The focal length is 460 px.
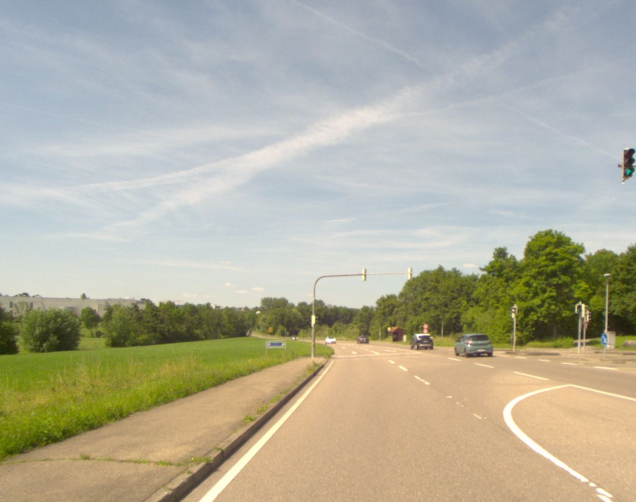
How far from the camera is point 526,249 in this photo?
58546 mm

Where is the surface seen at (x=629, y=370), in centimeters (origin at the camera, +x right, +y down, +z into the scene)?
(1202, 447, 1610)

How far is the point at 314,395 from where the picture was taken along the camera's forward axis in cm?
1255

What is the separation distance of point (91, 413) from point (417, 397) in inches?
294

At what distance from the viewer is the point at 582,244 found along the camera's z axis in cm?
5696

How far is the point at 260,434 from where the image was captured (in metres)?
7.70

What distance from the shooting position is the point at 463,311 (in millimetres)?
62688

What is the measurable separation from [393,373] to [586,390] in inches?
339

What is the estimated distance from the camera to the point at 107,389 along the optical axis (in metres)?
11.5

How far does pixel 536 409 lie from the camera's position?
887 centimetres

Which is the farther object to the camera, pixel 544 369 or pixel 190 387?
pixel 544 369

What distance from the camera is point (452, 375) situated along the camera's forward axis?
16739 mm

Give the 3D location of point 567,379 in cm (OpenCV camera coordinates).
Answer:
(823, 413, 1392)

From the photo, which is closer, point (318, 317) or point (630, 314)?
point (318, 317)

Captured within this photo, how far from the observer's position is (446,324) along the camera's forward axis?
223 feet

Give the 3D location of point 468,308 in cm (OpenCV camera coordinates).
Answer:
(2145, 794, 6282)

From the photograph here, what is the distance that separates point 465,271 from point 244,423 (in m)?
71.1

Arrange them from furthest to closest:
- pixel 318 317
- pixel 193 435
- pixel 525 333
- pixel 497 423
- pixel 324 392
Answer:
1. pixel 525 333
2. pixel 318 317
3. pixel 324 392
4. pixel 497 423
5. pixel 193 435

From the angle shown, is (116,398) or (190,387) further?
(190,387)

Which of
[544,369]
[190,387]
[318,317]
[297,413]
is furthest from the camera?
[318,317]

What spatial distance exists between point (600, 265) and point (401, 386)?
182ft

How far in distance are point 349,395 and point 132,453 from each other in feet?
23.9

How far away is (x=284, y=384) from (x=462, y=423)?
7668mm
